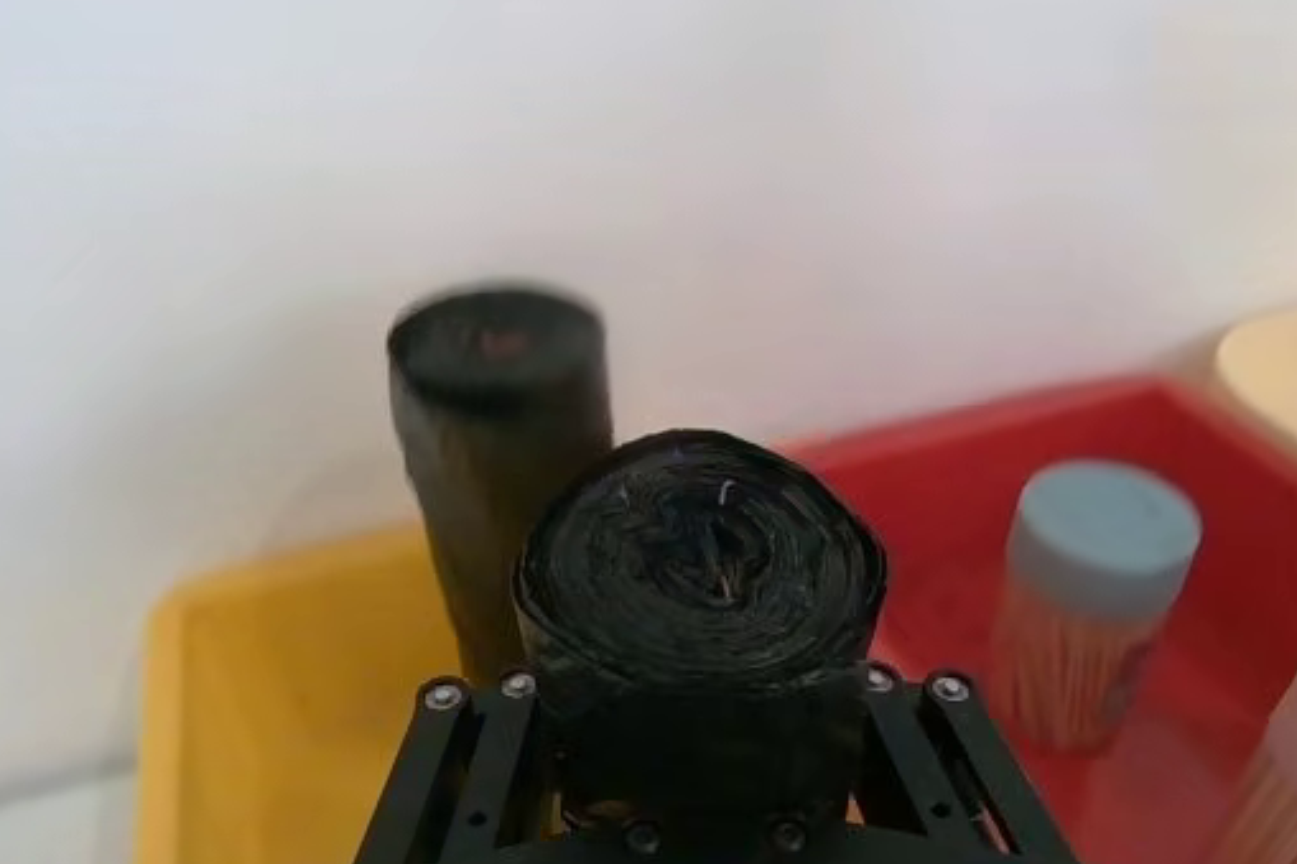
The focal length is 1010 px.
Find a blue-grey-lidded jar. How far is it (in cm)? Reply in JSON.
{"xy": [1107, 533], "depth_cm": 29.5}
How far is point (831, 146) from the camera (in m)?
0.29
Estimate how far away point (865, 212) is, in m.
0.31
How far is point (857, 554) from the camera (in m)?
0.13
